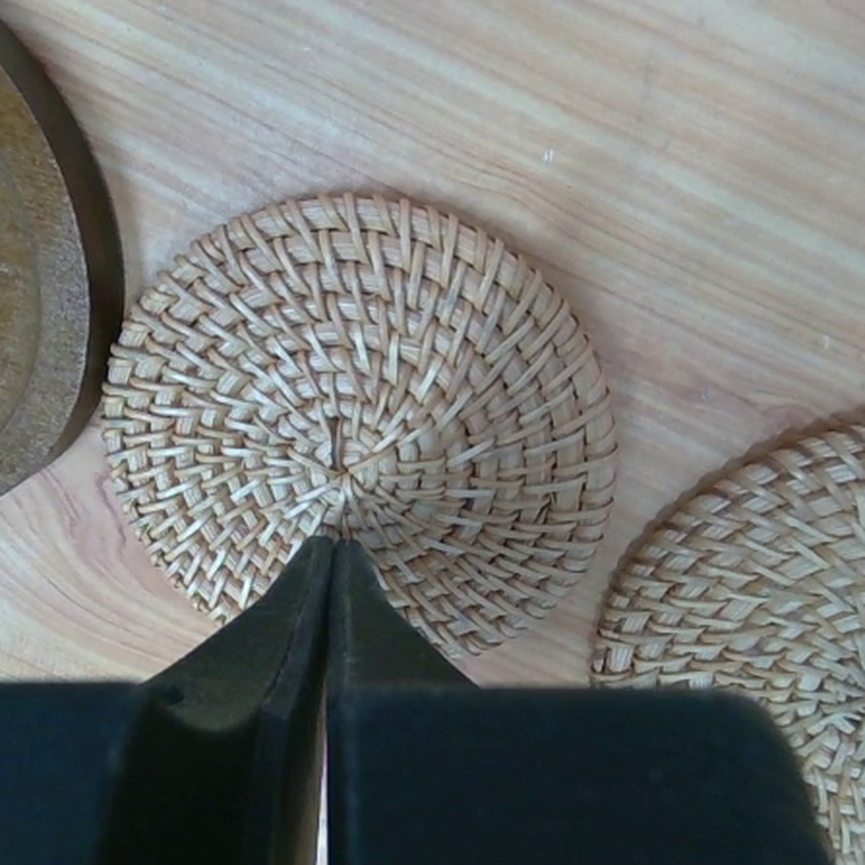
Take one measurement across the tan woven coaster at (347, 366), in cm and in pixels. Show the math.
True size ≈ 9.5 cm
Edges: (109, 382), (612, 450)
Size in pixels = √((612 − 109)² + (450 − 382)²) = 508 px
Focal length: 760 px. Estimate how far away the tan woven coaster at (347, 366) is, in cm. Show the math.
Distance from the camera = focal length × true size ÷ size in pixels = 760 × 9.5 ÷ 508 = 14.2 cm
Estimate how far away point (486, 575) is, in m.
0.146
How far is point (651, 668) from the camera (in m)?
0.148
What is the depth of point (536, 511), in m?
0.138
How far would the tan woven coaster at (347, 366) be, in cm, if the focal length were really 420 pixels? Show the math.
Distance from the camera = focal length × true size ÷ size in pixels = 420 × 9.5 ÷ 508 = 7.9 cm
